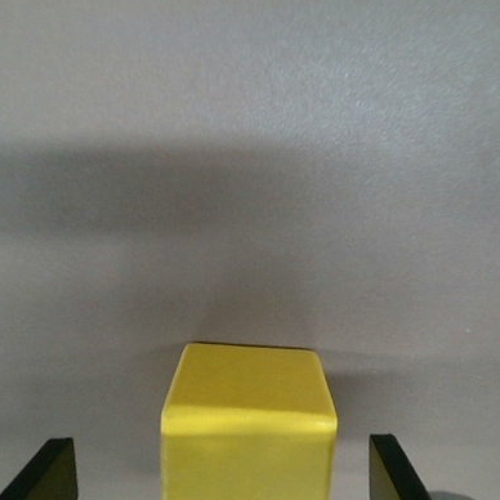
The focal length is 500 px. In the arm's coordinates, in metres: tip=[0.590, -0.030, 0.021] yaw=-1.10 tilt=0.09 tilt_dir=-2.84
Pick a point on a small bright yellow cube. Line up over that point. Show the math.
Small bright yellow cube: at (248, 416)
Going straight down, the gripper lands at: (222, 445)
Gap right in the picture ≈ 0.008 m
Gap up in the picture ≈ 0.021 m
Picture right, in the arm's axes = (cos(yaw), sin(yaw)) = (cos(-1.10), sin(-1.10)) = (0.454, -0.891)
Picture up, in the arm's axes = (-sin(yaw), cos(yaw)) = (0.891, 0.454)
Move = gap right × picture right + gap up × picture up = 0.008 × (0.454, -0.891) + 0.021 × (0.891, 0.454) = (0.022, 0.002) m
Target = tip + move = (0.590, -0.030) + (0.022, 0.002) = (0.612, -0.028) m
Length of the move = √(0.022² + 0.002²) = 0.022 m
Lined up before moving (within 0.02 m)? 0.022 ≥ 0.02, so no
